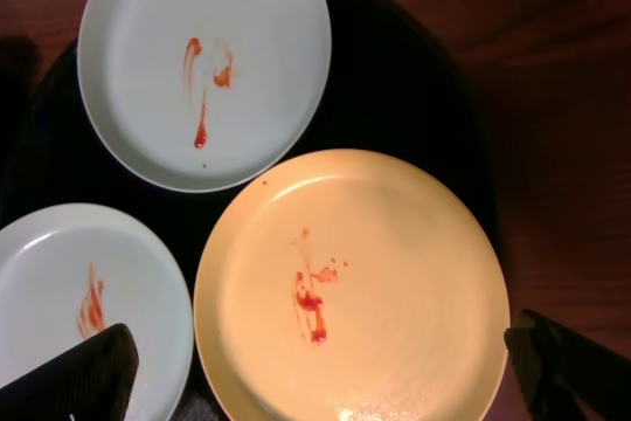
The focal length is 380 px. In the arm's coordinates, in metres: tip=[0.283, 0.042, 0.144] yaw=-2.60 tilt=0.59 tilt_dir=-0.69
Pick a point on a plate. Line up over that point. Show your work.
Plate: at (353, 315)
Going straight down, the gripper lands at: (363, 294)
Gap right in the image ~ -0.006 m
Gap up in the image ~ -0.013 m
Image right, in the arm's axes = (cos(yaw), sin(yaw)) = (cos(-2.60), sin(-2.60)) = (-0.857, -0.516)
Image up, in the arm's axes = (-sin(yaw), cos(yaw)) = (0.516, -0.857)
Move = gap right * image right + gap up * image up = -0.006 * (-0.857, -0.516) + (-0.013) * (0.516, -0.857) = (-0.002, 0.014) m
Target = tip + move = (0.283, 0.042) + (-0.002, 0.014) = (0.281, 0.056) m
Length of the move = sqrt((-0.002)**2 + 0.014**2) = 0.014 m
Already lined up (within 0.02 m)? 0.014 < 0.02, so yes
